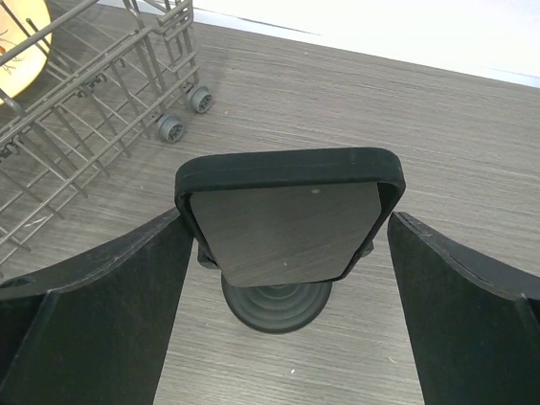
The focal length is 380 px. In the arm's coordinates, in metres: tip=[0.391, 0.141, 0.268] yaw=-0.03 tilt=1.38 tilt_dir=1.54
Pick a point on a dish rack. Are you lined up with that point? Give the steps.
Dish rack: pixel (106, 88)
Spot straight below the gripper: (289, 219)
Error right in the image ≈ -0.229 m
Error up in the image ≈ 0.264 m
Image right, in the arm's axes = (cos(yaw), sin(yaw)) = (cos(-0.03), sin(-0.03)) = (1.000, -0.030)
Image up, in the arm's axes = (-sin(yaw), cos(yaw)) = (0.030, 1.000)
Move = error right × image right + error up × image up = -0.229 × (1.000, -0.030) + 0.264 × (0.030, 1.000) = (-0.221, 0.271) m
Target = tip + move = (0.391, 0.141) + (-0.221, 0.271) = (0.170, 0.412) m
Length of the move = √((-0.221)² + 0.271²) = 0.350 m
Lined up (within 0.02 m)? 0.350 ≥ 0.02, so no
